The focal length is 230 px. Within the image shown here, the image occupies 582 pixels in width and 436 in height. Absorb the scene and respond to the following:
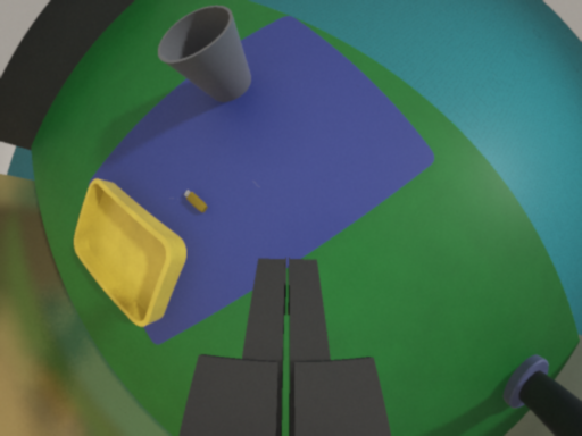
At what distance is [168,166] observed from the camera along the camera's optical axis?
27.2 cm

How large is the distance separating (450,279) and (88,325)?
1.916ft

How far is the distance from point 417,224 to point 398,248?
33mm

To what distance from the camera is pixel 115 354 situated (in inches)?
10.97

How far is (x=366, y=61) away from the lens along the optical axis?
243 millimetres

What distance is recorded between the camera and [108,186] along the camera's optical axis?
26.0 cm

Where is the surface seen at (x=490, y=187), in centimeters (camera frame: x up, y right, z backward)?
(3.6, 24.0, -20.9)

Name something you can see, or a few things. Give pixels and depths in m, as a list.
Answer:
- plug [196,201]: 0.254 m
- cup [215,60]: 0.180 m
- tray [129,252]: 0.273 m

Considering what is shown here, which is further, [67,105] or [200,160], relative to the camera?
[67,105]

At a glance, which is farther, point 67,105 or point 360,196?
point 67,105

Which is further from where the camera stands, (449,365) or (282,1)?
(282,1)

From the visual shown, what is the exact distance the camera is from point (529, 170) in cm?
83.7

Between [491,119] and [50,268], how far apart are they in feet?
6.530

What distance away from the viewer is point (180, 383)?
25.5 cm

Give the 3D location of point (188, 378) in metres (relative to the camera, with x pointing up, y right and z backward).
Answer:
(-0.226, -0.145, -0.254)

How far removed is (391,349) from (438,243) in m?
0.128

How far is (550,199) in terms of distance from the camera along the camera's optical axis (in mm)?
793

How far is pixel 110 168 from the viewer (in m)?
0.294
